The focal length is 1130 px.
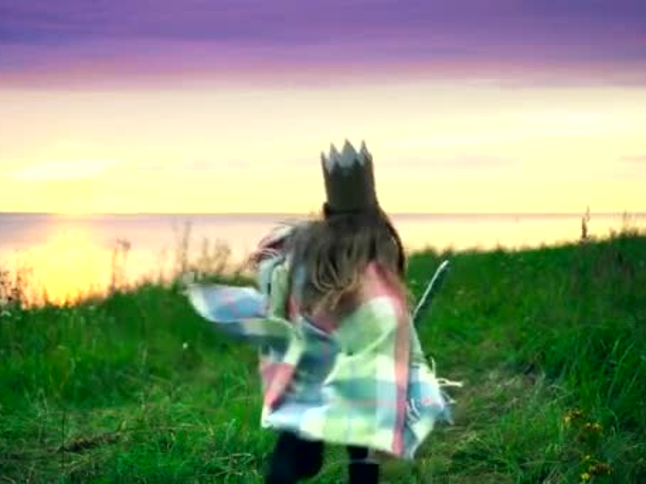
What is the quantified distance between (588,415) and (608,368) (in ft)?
1.92

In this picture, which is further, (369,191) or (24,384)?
(24,384)

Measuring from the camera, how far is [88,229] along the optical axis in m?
12.1

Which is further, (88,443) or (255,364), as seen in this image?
(255,364)

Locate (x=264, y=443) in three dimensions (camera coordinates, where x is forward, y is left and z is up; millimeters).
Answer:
(5585, 291, -998)

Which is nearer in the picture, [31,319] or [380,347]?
[380,347]

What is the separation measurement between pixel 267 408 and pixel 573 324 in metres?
3.46

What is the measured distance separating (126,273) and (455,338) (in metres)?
3.73

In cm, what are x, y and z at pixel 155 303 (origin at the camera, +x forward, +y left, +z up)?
(942, 140, -52)

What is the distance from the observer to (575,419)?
209 inches

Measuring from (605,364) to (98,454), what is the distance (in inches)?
107

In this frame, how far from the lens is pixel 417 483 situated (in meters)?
5.33

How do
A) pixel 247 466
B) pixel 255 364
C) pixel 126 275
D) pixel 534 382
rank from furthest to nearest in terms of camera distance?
pixel 126 275 > pixel 255 364 > pixel 534 382 > pixel 247 466

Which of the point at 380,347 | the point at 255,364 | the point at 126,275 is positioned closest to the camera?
the point at 380,347

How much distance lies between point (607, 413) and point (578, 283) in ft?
8.33

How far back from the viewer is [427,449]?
5.78 m

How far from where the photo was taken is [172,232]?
34.5 ft

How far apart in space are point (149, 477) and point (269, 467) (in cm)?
130

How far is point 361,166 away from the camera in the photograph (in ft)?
12.9

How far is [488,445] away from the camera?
561 centimetres

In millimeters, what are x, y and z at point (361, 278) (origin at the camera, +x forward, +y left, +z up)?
(3848, -132, -123)

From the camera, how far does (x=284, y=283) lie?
4068mm

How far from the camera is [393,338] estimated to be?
375cm
